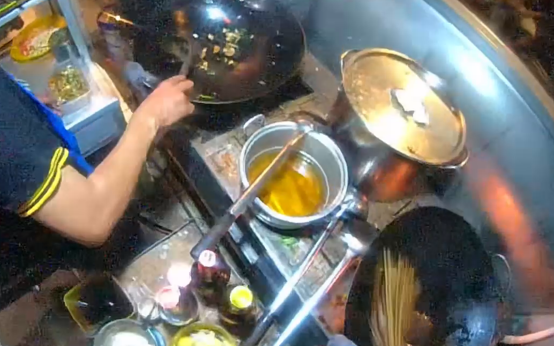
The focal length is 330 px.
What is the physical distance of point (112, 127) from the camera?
85.1 centimetres

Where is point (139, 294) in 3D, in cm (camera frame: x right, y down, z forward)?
(-29.3, 25.9, 63.1)

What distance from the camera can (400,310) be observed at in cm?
65.6

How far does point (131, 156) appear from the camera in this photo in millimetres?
461

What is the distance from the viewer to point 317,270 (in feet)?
2.265

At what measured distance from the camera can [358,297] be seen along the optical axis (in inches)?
26.73

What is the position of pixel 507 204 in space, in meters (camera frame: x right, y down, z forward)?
(0.664, 0.067, 0.769)

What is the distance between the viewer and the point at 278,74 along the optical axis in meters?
0.943

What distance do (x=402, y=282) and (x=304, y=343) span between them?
25.9 centimetres

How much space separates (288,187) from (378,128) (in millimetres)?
259

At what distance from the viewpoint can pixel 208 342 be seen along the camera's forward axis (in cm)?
62.7

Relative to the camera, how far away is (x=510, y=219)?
75.6 centimetres

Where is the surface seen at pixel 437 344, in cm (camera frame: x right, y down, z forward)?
(40.9, 40.0, 65.9)

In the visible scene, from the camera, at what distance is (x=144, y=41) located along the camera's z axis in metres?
1.178

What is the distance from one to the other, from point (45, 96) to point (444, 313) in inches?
46.59

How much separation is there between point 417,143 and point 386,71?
0.593 ft

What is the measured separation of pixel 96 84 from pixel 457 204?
1046 mm
